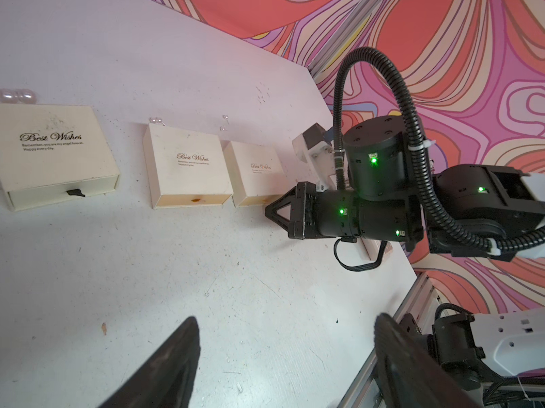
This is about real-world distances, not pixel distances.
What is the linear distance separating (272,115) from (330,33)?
434mm

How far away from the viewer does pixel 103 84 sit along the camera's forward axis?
12.01 inches

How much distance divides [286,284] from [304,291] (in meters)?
0.035

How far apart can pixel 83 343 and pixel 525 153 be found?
0.794m

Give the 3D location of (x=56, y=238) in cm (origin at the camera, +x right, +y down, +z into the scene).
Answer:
(-19.5, 2.9, 21.8)

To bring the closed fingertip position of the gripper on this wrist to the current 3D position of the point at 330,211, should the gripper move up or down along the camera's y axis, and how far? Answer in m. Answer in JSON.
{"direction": "up", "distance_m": 0.040}

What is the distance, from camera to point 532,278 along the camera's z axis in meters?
0.496

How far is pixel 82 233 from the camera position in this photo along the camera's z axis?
23.1cm

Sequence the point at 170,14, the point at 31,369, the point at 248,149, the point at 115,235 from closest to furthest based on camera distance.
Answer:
the point at 31,369 < the point at 115,235 < the point at 248,149 < the point at 170,14

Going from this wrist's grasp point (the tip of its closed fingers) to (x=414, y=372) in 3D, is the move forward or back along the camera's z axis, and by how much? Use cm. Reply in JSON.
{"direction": "back", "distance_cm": 3.2}

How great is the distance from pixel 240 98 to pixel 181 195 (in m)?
0.280

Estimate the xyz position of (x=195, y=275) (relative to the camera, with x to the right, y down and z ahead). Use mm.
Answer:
(-90, 79, 275)

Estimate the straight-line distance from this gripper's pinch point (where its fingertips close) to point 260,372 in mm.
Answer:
224

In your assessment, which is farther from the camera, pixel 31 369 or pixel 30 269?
pixel 30 269

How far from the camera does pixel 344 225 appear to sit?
276 millimetres

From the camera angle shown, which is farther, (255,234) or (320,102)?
(320,102)

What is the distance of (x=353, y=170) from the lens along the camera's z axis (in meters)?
0.232

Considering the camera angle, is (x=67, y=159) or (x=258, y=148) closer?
(x=67, y=159)

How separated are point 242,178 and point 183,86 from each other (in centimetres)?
18.9

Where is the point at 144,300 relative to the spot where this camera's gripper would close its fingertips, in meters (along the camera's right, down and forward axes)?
(-0.132, 0.041, 0.141)

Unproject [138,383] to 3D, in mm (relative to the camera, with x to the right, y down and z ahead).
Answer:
(-37, 47, 67)

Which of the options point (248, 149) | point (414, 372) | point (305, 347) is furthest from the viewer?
point (248, 149)

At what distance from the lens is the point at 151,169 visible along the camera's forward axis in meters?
0.279

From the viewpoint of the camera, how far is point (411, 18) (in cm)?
59.0

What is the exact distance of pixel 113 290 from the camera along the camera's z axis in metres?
0.226

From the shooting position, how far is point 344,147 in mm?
226

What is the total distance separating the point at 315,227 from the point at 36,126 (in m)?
0.296
